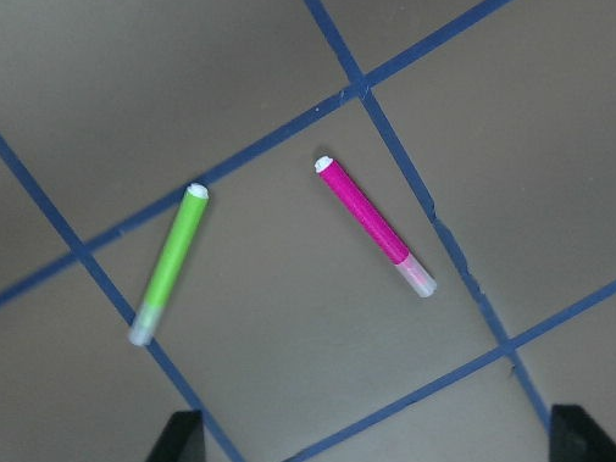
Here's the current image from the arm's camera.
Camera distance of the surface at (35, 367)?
about 455mm

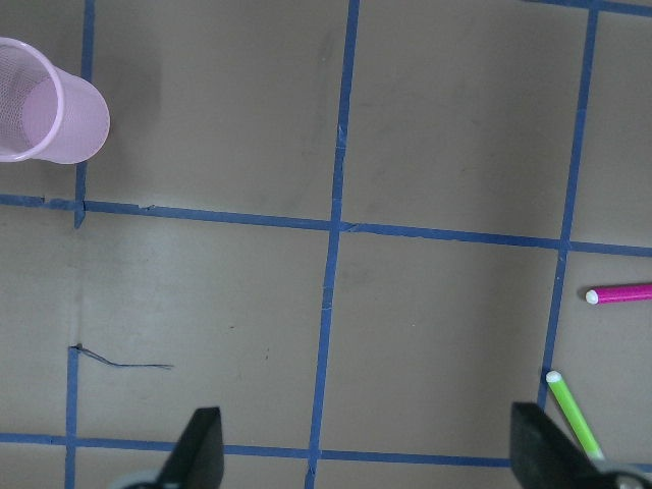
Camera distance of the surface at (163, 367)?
about 475mm

